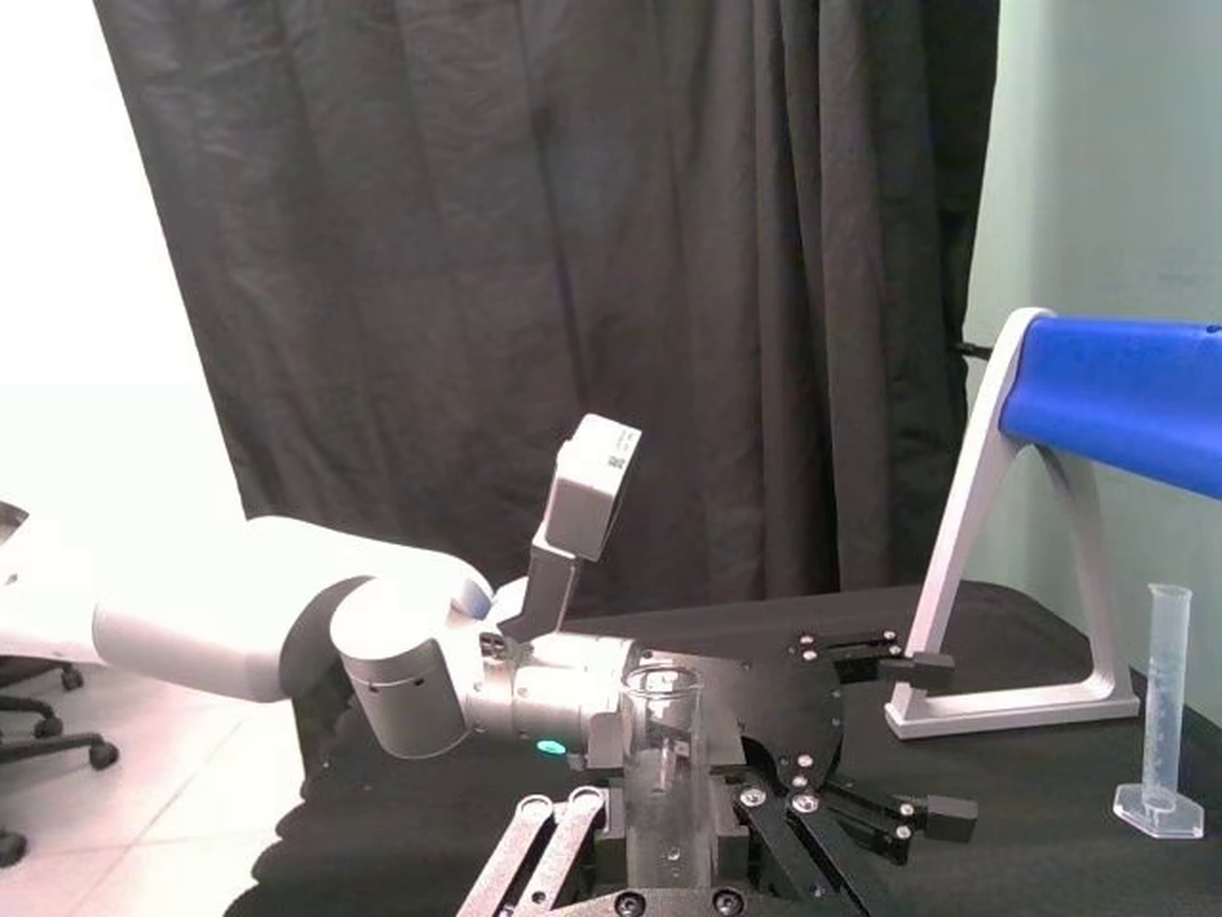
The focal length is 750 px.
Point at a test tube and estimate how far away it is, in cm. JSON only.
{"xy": [1152, 803], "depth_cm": 40.9}
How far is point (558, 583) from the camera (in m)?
0.31
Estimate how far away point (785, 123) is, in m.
0.93
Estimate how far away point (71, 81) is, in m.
1.73
